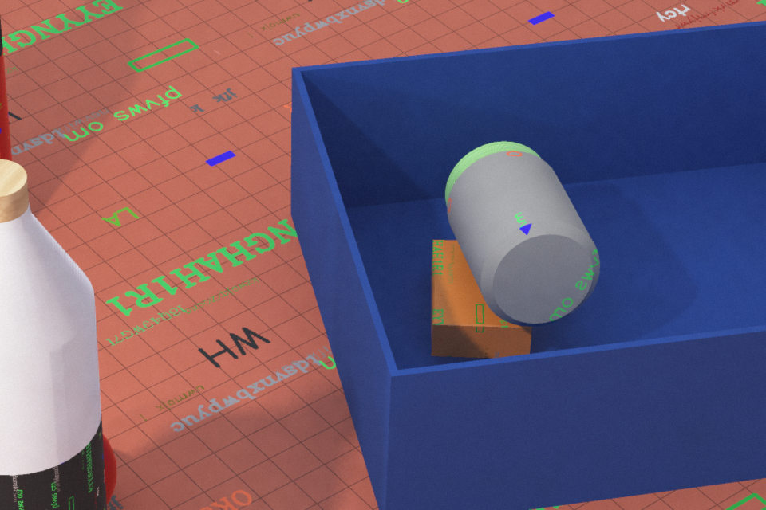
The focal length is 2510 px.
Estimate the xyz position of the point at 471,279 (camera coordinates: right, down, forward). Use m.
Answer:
(0.056, 0.015, 1.594)

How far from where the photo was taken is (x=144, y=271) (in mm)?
1638

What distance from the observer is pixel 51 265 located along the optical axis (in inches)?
48.34

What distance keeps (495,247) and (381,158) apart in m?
0.190

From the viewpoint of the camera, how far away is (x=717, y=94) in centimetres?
169.7

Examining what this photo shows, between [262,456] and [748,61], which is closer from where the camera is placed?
[262,456]

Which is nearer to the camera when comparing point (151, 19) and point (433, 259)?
point (433, 259)

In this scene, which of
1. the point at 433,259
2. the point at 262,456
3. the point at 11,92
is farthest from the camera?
the point at 11,92

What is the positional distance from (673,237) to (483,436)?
302 mm

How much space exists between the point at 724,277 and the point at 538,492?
251 millimetres

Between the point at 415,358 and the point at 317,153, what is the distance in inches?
5.65

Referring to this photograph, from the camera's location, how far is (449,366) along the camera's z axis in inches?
54.95

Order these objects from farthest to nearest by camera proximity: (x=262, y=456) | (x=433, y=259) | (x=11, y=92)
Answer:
(x=11, y=92)
(x=433, y=259)
(x=262, y=456)

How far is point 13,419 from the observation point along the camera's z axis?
4.089ft

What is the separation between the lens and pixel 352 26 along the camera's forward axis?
1864 mm

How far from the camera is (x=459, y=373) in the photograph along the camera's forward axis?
4.585 ft

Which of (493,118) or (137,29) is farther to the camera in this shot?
(137,29)

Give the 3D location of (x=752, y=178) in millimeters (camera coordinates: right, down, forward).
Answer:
(254, -52, 1729)

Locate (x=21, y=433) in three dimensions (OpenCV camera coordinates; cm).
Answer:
(-18.0, 8.9, 125.3)

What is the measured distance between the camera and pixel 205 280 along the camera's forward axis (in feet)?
5.359

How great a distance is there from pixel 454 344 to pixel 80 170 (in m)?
0.314

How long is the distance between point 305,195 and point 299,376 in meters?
0.126

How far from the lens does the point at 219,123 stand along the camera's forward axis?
1.765 meters
